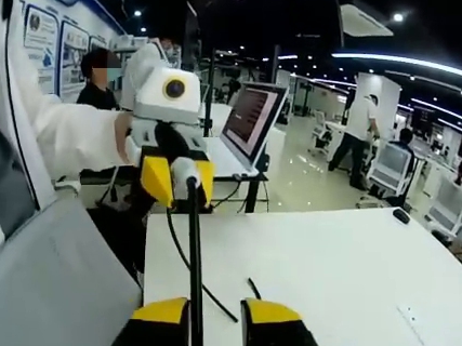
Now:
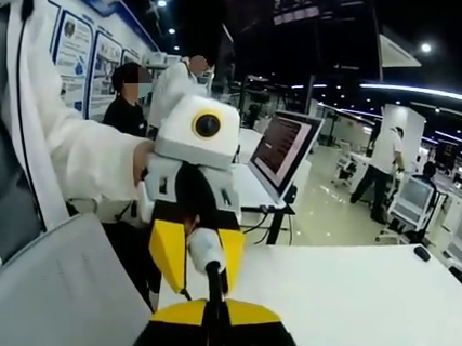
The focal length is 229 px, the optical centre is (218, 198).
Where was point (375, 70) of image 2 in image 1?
[337, 38]
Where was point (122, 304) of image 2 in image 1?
[108, 280]
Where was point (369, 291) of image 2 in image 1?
[349, 252]
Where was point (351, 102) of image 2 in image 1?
[323, 71]
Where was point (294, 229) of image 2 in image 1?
[273, 200]
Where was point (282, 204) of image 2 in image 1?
[255, 172]
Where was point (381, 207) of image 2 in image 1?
[359, 173]
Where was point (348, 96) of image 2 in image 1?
[321, 66]
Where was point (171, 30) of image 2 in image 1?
[137, 13]
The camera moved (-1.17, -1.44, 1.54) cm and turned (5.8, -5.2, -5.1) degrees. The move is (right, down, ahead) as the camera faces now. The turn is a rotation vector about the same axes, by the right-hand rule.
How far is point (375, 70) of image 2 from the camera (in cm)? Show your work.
In image 1: (337, 38)
Lens distortion: too large to triangulate
Depth by eye ≈ 32.5 cm
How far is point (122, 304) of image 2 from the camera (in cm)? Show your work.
In image 1: (108, 280)
Lens distortion: too large to triangulate
Depth by eye ≈ 30.5 cm
